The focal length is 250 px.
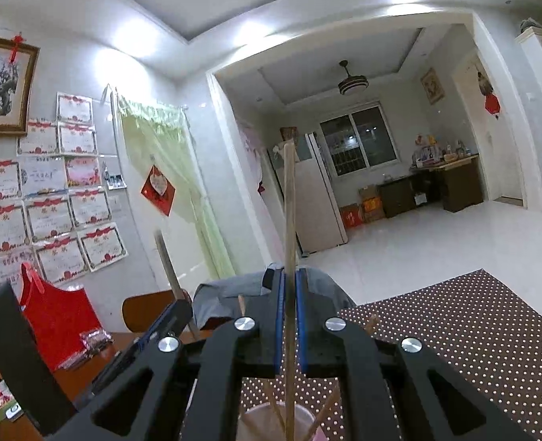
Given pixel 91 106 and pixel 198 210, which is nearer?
pixel 91 106

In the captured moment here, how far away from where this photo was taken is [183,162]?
6.668 ft

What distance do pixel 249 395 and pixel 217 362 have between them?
0.343 m

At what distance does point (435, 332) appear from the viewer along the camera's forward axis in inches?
11.61

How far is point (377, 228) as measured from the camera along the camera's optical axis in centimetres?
361.1

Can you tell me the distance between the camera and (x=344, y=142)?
14.382 feet

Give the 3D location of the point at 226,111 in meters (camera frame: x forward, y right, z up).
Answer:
(2.211, -0.450, 1.052)

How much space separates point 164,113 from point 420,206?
4.140 meters

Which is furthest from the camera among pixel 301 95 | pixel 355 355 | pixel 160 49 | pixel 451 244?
pixel 301 95

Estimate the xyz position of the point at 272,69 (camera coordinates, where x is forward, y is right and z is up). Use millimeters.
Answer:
(2849, -9, 2001)

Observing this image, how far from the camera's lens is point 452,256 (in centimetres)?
172.1

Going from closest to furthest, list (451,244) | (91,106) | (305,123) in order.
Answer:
(91,106), (451,244), (305,123)

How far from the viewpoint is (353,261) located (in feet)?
8.620

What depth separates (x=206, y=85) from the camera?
6.960 feet

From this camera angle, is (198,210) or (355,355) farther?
(198,210)

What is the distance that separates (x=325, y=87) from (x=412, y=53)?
5.463ft

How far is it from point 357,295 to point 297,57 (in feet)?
9.369

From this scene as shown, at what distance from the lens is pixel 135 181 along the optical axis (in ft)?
5.045

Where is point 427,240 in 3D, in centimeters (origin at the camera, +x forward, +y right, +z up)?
(232.8, 172.0, -22.8)

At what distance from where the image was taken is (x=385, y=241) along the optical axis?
285.7 cm

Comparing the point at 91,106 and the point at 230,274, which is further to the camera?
the point at 230,274

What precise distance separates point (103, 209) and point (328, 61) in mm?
3310

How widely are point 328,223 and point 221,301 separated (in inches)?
116.82
